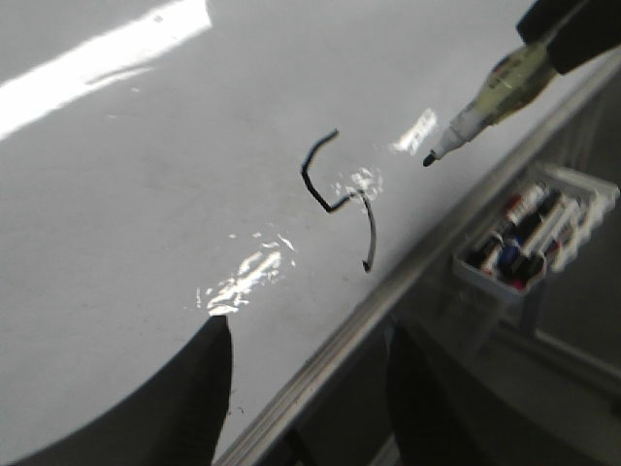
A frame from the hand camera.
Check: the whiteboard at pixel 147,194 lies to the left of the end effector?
yes
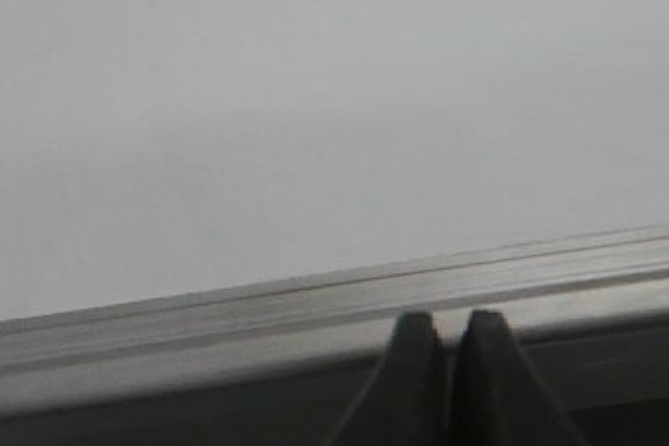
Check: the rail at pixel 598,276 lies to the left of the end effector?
no
